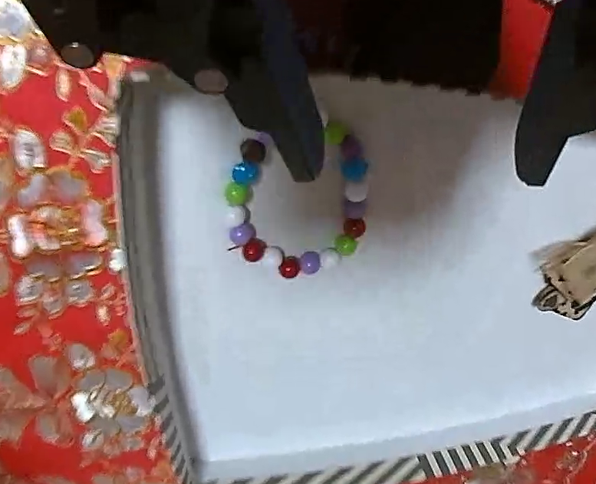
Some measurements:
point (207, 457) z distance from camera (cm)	26.1
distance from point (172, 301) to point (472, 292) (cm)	15.3
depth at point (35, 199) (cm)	17.6
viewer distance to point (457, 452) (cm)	27.2
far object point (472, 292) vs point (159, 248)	point (472, 292)
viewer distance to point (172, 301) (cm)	20.8
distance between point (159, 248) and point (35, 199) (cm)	6.0
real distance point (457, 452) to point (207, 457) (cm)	16.1
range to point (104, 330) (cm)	21.2
